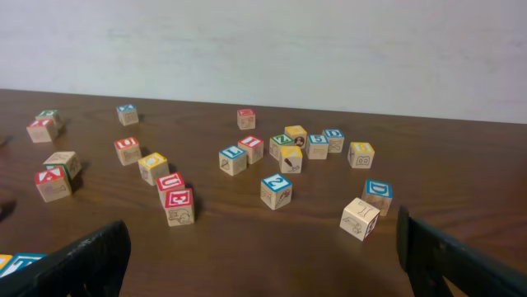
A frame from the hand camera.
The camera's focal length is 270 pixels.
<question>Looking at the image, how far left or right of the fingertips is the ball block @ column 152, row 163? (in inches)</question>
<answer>left by 5.9</answer>
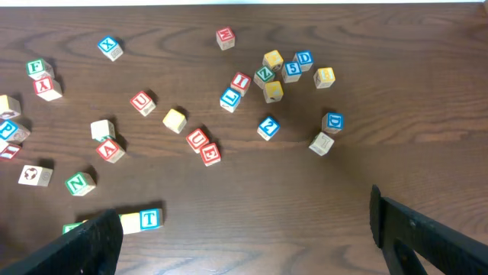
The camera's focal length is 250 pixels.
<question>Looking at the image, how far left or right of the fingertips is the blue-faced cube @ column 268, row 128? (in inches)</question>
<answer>right by 1.9</answer>
